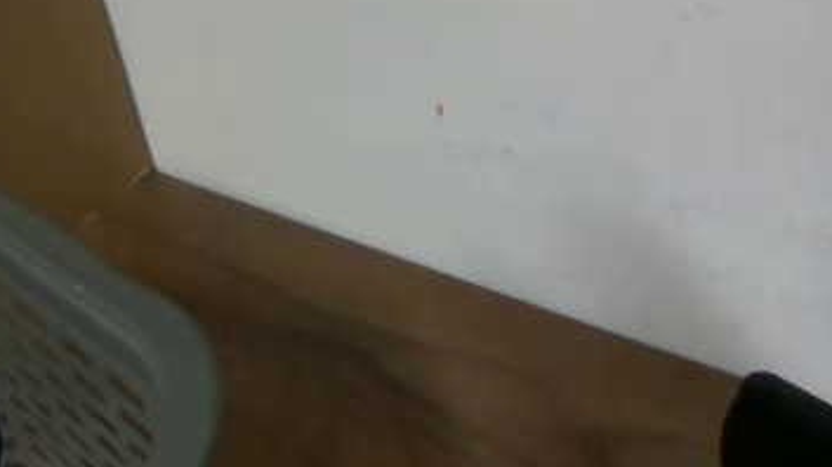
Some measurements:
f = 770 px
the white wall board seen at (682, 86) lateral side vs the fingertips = right
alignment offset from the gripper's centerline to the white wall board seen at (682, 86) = 19.9cm to the right / 10.0cm down
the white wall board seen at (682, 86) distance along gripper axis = 36.3cm
